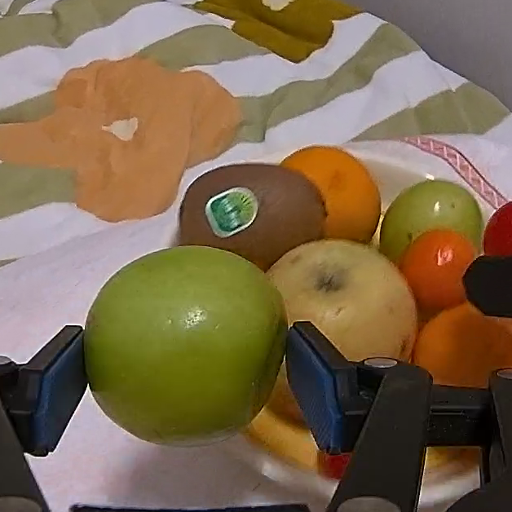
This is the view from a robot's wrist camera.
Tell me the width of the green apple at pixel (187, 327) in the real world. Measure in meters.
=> About 0.047m.
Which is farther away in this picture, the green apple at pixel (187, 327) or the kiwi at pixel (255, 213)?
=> The kiwi.
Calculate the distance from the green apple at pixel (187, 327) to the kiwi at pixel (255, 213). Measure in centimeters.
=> That's roughly 13.1cm.
